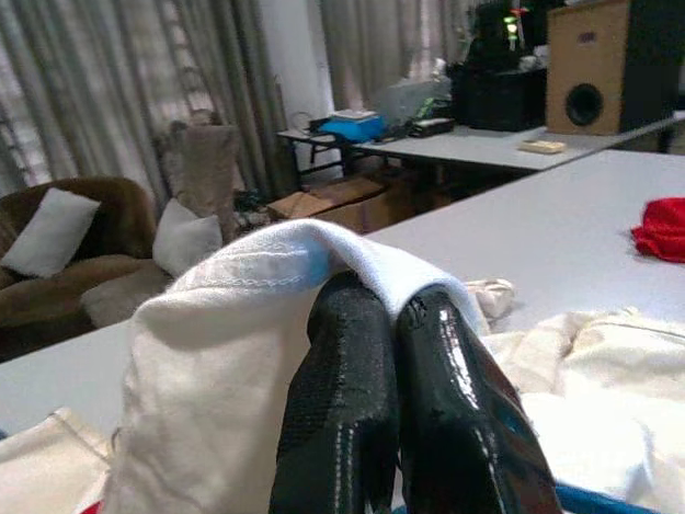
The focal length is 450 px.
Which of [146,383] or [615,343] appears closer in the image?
[146,383]

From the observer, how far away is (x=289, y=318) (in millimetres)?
104

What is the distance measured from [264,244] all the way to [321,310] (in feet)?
0.09

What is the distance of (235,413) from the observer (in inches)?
4.58

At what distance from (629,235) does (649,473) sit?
521 millimetres

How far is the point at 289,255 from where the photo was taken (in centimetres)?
9.7

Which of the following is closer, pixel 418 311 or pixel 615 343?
pixel 418 311

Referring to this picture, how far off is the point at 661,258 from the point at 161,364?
0.66 m

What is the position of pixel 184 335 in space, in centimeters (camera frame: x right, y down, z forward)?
(-4.2, 2.1, 11.9)

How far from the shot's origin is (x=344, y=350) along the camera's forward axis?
6.7 centimetres

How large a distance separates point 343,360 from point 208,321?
59 millimetres

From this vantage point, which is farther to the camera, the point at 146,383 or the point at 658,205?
the point at 658,205

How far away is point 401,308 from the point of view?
0.08 meters

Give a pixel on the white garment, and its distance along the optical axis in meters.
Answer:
(281, 281), 0.101 meters

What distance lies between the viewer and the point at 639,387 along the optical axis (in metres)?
0.36

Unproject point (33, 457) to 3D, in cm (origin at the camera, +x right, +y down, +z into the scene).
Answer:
(-26.8, 17.4, 38.7)

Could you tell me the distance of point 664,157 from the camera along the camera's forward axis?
0.95 meters

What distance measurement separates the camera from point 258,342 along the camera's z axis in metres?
0.11
